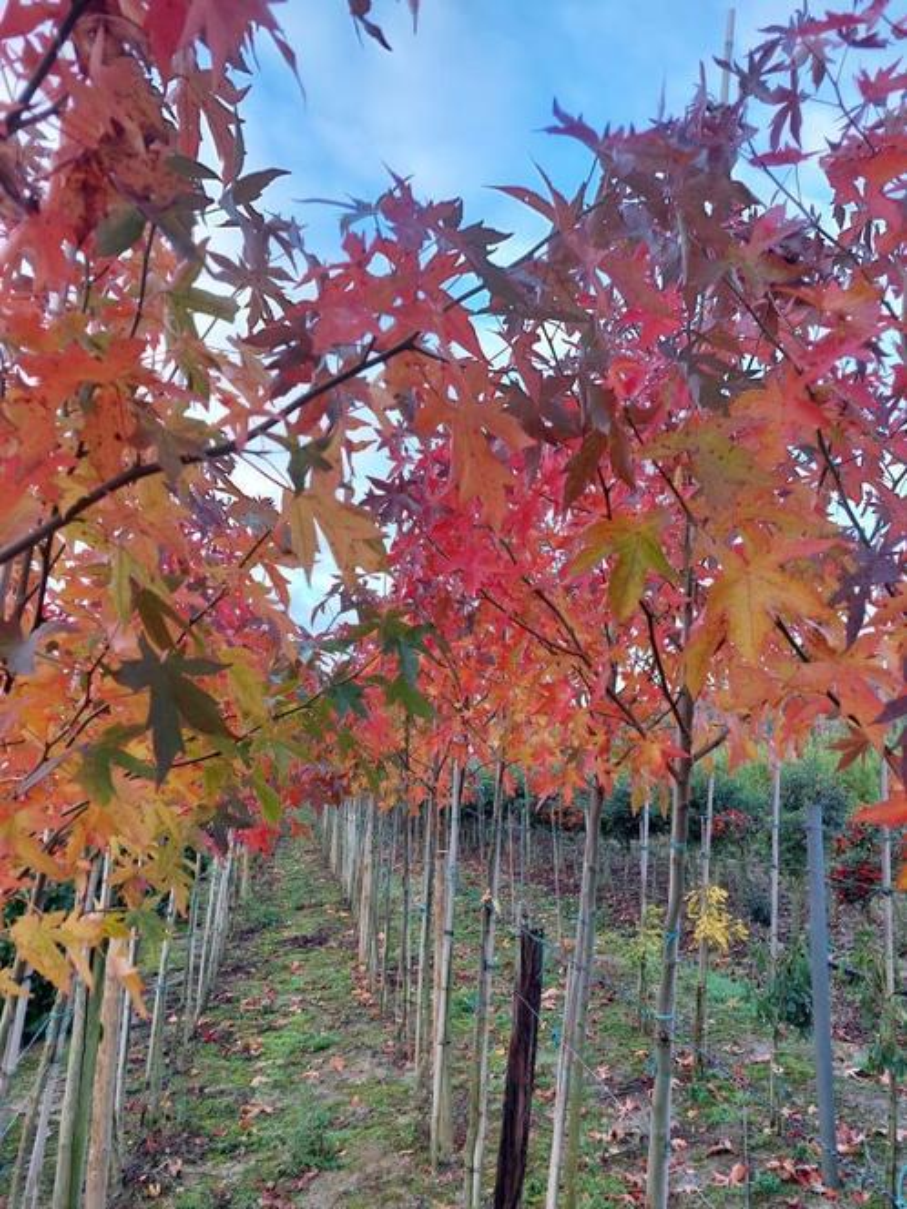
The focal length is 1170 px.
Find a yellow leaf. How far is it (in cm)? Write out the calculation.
Pixel: (627, 558)
Endpoints: (621, 518), (629, 616)
Span in pixels = √((629 - 621)² + (616 - 518)²) = 98 px
Physical span ≈ 12.2 cm
Distance = focal length · physical span / span in pixels = 1170 · 12.2 / 98 = 145.7 cm
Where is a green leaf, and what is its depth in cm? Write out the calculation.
Pixel: (172, 700)
Endpoints: (142, 636), (183, 749)
Span in pixels = √((183 - 142)² + (749 - 636)²) = 120 px
Physical span ≈ 13.4 cm
Distance = focal length · physical span / span in pixels = 1170 · 13.4 / 120 = 130.7 cm
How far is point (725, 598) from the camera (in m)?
1.42
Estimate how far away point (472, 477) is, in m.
1.42
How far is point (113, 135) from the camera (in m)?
1.20
